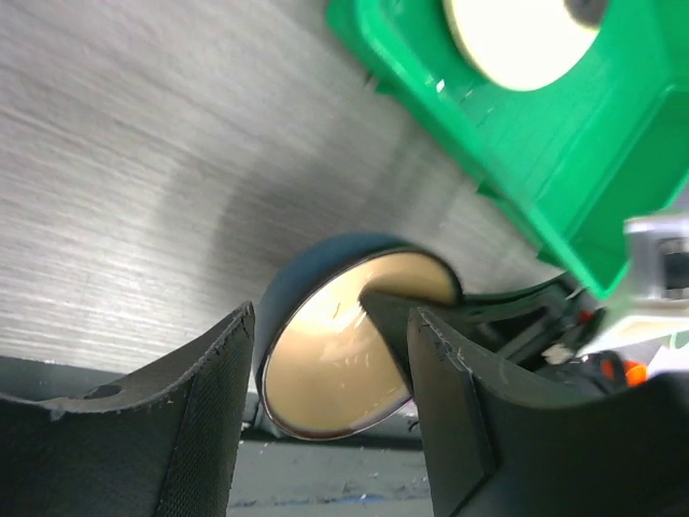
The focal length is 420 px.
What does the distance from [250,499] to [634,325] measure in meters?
0.308

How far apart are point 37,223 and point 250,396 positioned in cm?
19.3

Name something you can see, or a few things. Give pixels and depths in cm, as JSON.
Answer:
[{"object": "bowl", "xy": [324, 367], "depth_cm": 24.6}]

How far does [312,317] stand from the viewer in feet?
0.759

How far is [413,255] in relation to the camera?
20.9 cm

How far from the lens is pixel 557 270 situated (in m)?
0.452

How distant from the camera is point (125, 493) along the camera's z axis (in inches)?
2.39

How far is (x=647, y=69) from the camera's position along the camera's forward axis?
39.6cm

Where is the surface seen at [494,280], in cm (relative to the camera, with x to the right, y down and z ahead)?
(14.2, 1.9, 40.1)

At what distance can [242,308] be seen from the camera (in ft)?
0.461

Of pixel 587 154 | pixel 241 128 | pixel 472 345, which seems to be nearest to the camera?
pixel 472 345

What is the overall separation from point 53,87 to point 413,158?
21.1 cm

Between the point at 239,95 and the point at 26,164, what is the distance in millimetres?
105

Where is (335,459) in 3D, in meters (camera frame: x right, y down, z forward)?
(-0.009, 0.180, 0.382)

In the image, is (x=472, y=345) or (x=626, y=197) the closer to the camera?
(x=472, y=345)

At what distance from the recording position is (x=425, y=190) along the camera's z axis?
1.037 ft

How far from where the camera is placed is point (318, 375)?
0.243m

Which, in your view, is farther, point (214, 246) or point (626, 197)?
point (626, 197)
